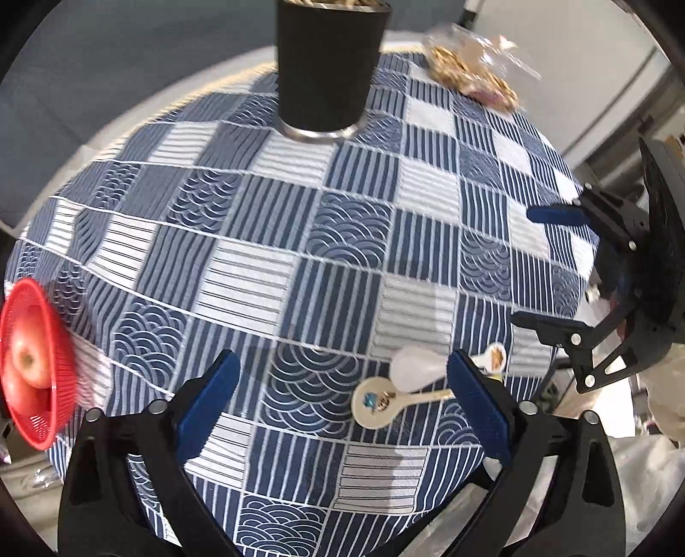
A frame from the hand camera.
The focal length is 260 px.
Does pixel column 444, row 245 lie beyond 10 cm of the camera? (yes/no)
yes
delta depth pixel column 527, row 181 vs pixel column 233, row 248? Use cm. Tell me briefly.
9.0 cm behind.
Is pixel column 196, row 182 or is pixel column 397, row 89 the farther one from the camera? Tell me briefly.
Pixel column 397, row 89.
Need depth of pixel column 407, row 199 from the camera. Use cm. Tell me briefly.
Depth: 25.8 cm.
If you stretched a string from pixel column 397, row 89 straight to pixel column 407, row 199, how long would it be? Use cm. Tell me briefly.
About 22.4 cm.
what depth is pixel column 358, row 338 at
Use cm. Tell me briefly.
Somewhere near 21.2 cm.
